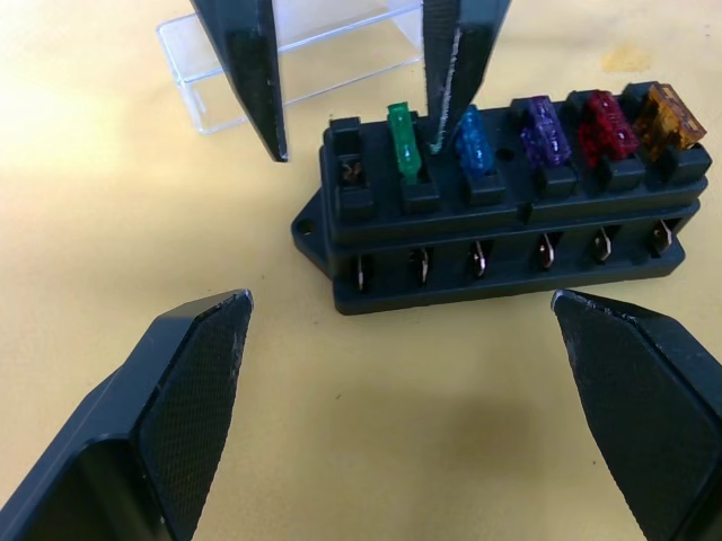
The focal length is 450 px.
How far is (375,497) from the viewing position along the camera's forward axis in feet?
0.338

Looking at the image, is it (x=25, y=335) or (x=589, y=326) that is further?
(x=25, y=335)

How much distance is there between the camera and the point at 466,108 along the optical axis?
11.2 centimetres

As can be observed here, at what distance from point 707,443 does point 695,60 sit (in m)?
0.181

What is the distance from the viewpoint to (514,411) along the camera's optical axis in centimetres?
10.9

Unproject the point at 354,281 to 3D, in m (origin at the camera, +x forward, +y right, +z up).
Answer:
(0.119, -0.001, -0.004)

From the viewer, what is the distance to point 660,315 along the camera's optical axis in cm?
7.4

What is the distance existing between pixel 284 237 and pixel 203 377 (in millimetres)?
73

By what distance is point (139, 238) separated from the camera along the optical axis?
5.64 inches

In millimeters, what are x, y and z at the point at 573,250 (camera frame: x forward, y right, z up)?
(124, 60, 4)

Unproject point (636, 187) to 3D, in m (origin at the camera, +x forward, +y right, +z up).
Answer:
(0.112, 0.071, 0.020)

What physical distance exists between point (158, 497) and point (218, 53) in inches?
3.06

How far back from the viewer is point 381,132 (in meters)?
0.122

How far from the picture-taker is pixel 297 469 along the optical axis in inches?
4.18

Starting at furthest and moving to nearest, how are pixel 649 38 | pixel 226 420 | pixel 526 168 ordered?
pixel 649 38
pixel 526 168
pixel 226 420

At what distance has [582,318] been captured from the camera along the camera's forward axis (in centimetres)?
9.0

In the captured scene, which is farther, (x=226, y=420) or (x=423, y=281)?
(x=423, y=281)

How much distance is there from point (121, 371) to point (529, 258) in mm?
103

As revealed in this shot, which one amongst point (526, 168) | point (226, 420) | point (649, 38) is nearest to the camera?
point (226, 420)

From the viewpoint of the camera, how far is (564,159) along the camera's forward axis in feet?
0.361

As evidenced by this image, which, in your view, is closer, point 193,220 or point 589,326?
point 589,326

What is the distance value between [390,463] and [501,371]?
3.7cm

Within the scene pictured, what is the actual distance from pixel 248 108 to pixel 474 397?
0.089m
